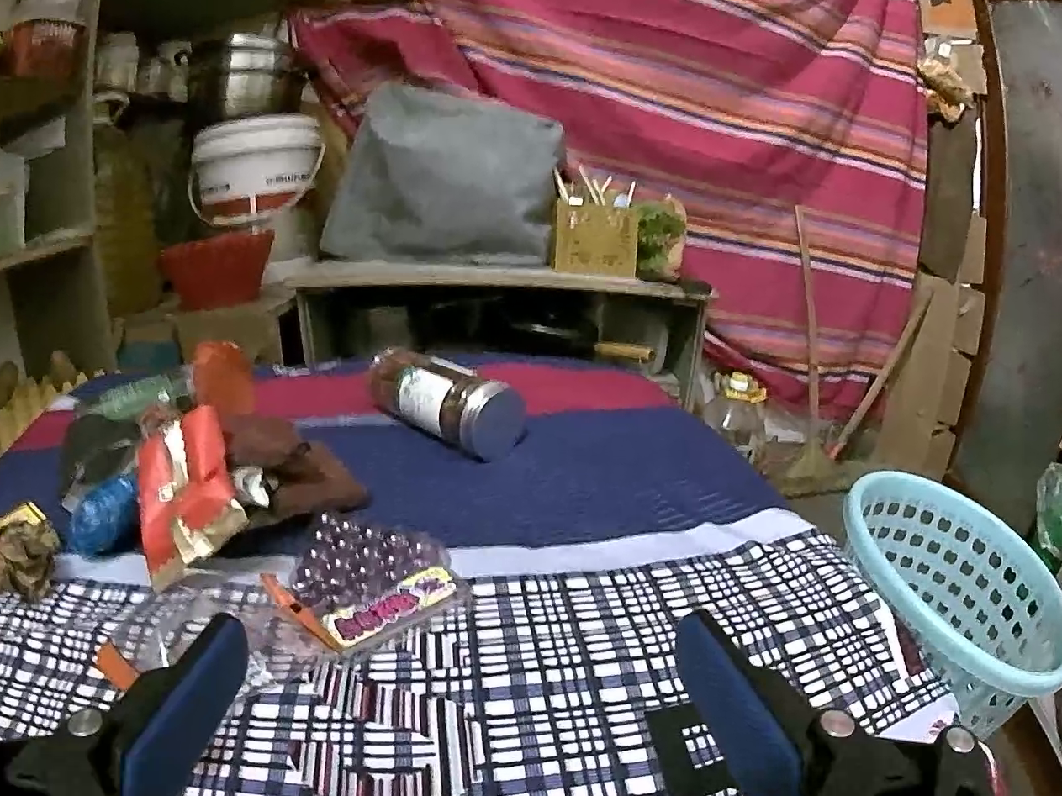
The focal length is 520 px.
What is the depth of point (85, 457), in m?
0.305
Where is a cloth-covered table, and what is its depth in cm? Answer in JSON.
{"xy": [541, 464], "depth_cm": 37.7}
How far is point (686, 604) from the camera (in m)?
0.243
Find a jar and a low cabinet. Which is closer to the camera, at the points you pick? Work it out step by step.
Jar: at (447, 407), depth: about 37.9 cm
Low cabinet: at (499, 304), depth: about 98.7 cm
Depths: 37.9 < 98.7
Closer to the camera: jar
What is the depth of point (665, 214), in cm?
94.2
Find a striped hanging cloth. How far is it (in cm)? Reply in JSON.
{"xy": [668, 61], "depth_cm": 90.2}
